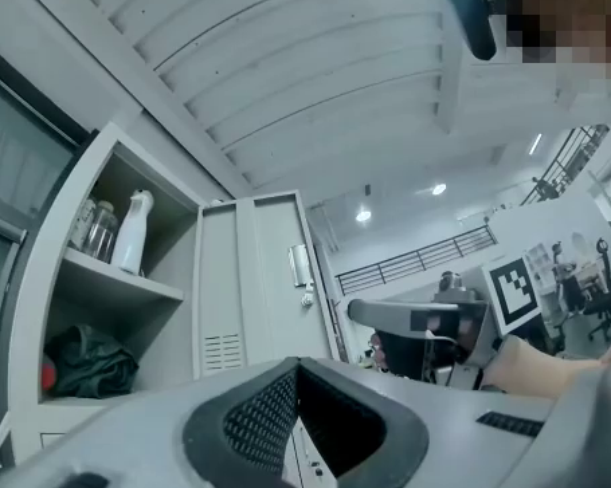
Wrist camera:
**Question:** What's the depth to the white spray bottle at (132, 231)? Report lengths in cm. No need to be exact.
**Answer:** Depth: 32 cm.

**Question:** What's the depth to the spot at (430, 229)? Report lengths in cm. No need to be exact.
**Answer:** Depth: 606 cm.

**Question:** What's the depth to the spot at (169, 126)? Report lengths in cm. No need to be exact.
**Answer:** Depth: 99 cm.

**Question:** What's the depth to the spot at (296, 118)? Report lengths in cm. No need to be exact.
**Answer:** Depth: 135 cm.

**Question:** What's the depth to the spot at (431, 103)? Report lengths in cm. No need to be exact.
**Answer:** Depth: 135 cm.

